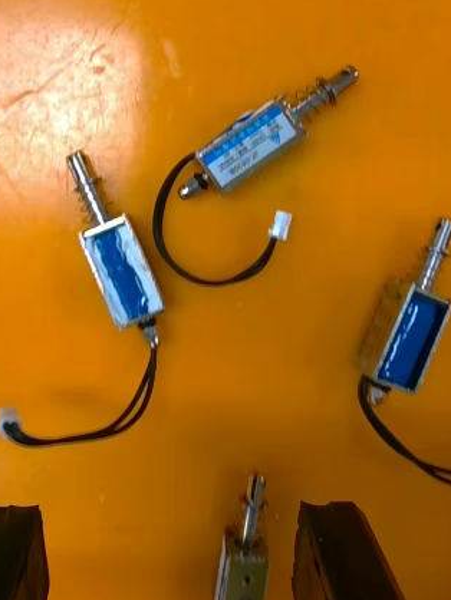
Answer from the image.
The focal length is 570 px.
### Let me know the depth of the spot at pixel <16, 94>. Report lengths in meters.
0.159 meters.

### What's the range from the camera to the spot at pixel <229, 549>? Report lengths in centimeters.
18.6 centimeters.

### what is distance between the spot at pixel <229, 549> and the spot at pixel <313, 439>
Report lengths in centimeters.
4.4 centimeters.

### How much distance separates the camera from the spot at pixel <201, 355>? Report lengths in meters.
0.181 meters.

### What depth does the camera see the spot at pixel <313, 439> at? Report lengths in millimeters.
191 millimeters.

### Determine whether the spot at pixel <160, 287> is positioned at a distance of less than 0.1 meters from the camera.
No.

